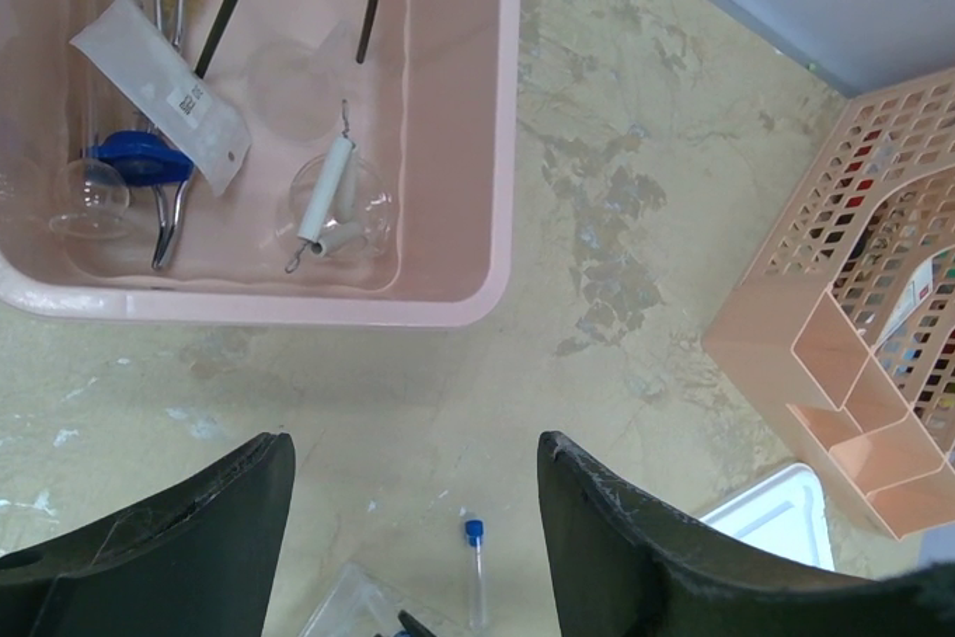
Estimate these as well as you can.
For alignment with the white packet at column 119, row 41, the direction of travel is left.
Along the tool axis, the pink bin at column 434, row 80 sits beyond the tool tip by 26.0 cm.
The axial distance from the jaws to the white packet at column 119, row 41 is 22.3 cm.
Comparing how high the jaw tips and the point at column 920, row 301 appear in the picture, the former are lower.
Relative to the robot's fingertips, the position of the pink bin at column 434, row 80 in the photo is higher.
